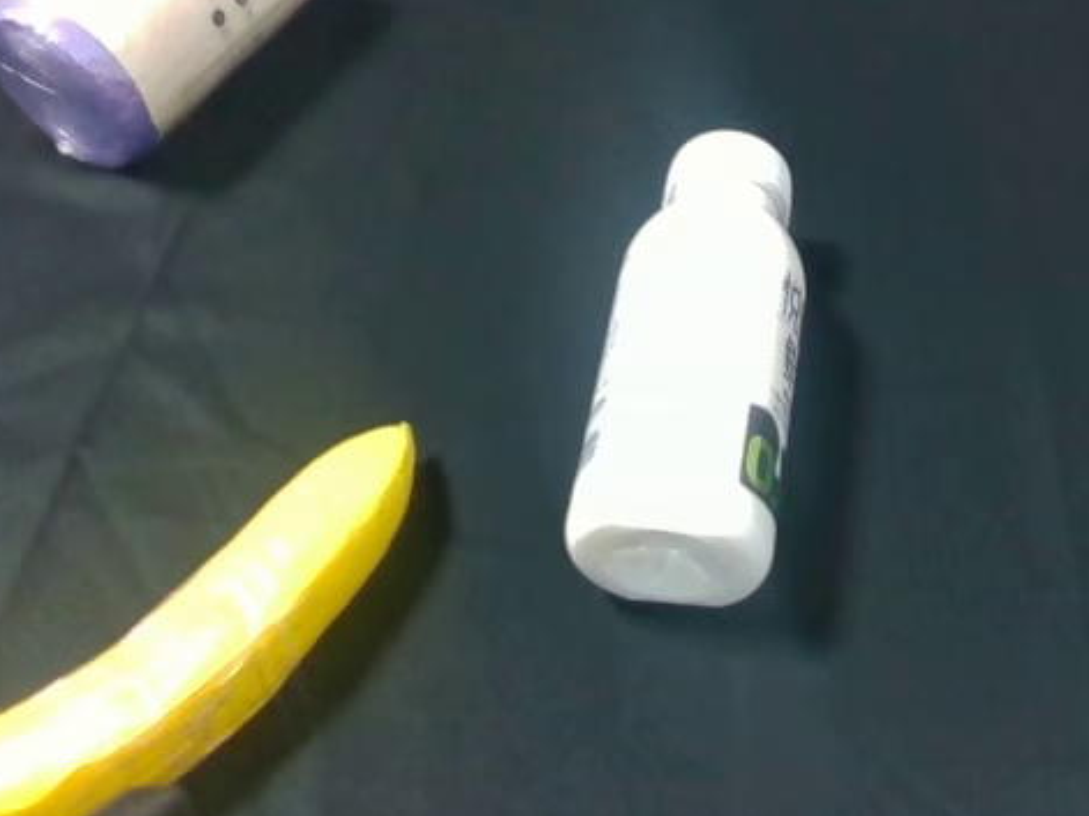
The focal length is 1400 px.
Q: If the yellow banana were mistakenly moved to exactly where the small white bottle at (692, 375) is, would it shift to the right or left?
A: Right
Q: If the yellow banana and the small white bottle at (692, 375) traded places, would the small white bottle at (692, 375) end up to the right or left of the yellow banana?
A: Left
